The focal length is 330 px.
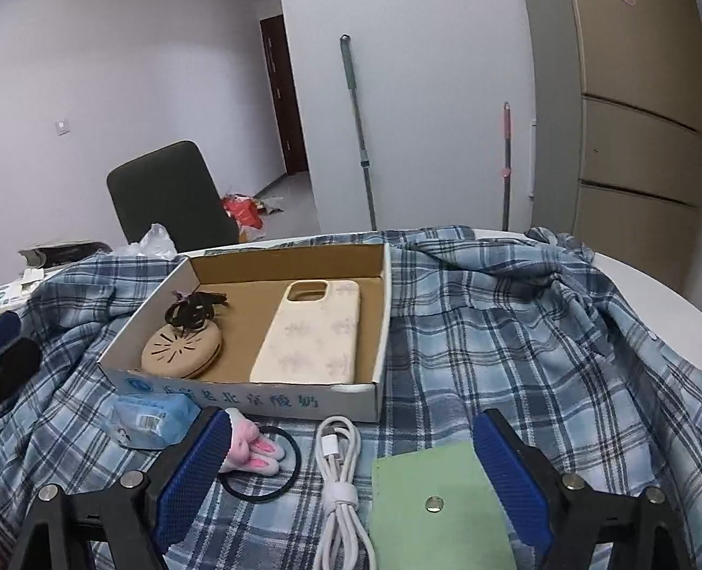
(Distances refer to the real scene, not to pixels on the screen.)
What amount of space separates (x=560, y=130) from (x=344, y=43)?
841 mm

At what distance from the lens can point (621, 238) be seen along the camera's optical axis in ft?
2.491

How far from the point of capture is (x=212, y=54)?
2.366 metres

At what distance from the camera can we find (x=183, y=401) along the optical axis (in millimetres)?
208

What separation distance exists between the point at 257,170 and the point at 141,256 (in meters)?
3.349

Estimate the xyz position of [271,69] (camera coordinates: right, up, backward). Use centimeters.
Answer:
(-94.9, 267.3, -338.5)

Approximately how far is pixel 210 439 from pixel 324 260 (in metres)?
0.271

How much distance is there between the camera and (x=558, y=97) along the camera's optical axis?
77.3cm

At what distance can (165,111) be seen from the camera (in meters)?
1.962

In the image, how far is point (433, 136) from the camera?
47.33 inches

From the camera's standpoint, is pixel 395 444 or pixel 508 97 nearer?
pixel 395 444

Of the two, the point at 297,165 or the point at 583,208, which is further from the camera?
the point at 297,165

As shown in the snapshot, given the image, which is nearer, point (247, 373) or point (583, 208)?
point (247, 373)

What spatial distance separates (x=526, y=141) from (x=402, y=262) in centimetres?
113.8

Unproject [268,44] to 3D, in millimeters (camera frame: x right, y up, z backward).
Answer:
(-981, 2980, -3195)

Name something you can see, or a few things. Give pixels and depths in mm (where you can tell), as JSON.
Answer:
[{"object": "tissue pack", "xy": [151, 418], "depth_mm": 185}, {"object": "phone case", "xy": [312, 331], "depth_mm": 258}, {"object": "blue checked cloth", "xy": [485, 338], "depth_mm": 260}, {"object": "box", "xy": [378, 326]}]

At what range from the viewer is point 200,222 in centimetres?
107.1

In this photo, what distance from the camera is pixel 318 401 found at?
0.194 metres
